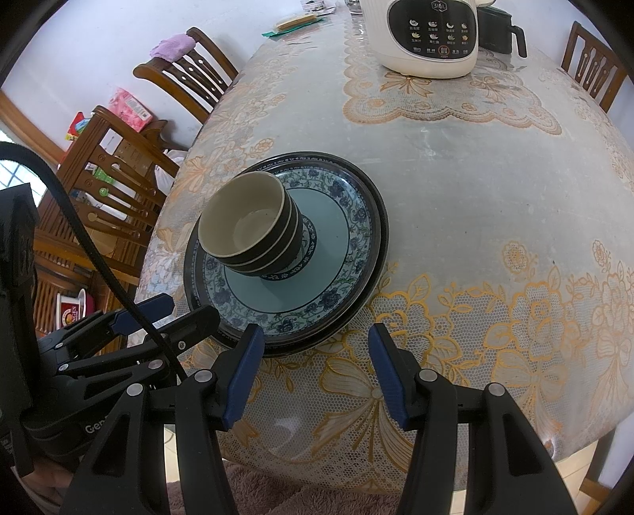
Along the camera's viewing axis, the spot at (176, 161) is 120.8 centimeters out.
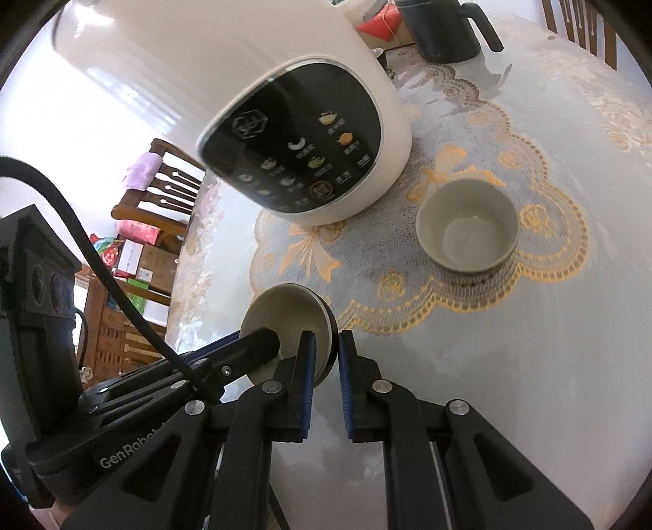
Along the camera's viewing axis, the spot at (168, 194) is 79.2 centimeters out.
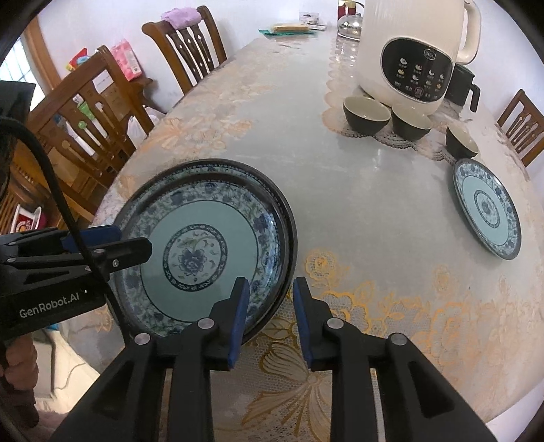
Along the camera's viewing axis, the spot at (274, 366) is 12.5 centimeters out.
